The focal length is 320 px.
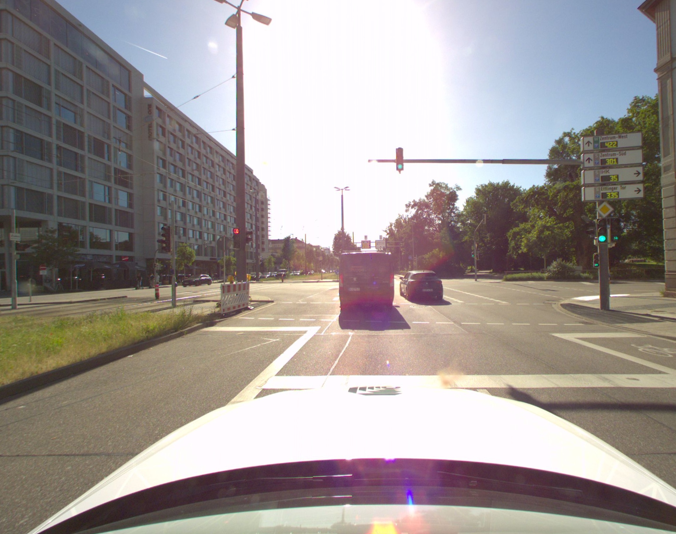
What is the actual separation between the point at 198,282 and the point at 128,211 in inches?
889

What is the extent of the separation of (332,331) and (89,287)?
43.9 meters

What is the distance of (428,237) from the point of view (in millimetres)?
50616

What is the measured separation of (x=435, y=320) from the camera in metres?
9.40

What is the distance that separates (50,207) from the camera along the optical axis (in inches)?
1652

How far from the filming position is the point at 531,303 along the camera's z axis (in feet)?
40.9

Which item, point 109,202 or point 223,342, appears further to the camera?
point 109,202

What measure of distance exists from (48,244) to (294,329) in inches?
1650

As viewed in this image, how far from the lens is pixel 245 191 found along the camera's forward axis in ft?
44.3

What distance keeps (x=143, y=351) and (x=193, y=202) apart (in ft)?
224

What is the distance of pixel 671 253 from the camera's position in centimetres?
1135

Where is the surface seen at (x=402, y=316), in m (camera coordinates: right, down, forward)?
(2.17, 1.60, 10.24)

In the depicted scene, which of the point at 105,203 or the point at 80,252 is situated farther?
the point at 105,203

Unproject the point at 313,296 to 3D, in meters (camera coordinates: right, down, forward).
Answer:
(-1.24, 1.66, 18.52)

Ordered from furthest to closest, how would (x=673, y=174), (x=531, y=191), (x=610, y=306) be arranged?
(x=531, y=191)
(x=673, y=174)
(x=610, y=306)

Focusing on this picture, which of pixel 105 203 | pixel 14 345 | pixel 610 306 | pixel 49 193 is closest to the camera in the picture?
pixel 14 345

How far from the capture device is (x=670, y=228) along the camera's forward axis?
11400 mm

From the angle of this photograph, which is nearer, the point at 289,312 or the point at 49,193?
the point at 289,312

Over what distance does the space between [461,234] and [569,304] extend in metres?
53.6

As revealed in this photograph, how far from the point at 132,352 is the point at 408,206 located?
62413 mm

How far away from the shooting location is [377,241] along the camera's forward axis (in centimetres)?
6334

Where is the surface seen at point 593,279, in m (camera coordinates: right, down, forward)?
(22.87, 1.07, 26.21)

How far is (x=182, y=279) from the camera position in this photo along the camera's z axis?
57418mm
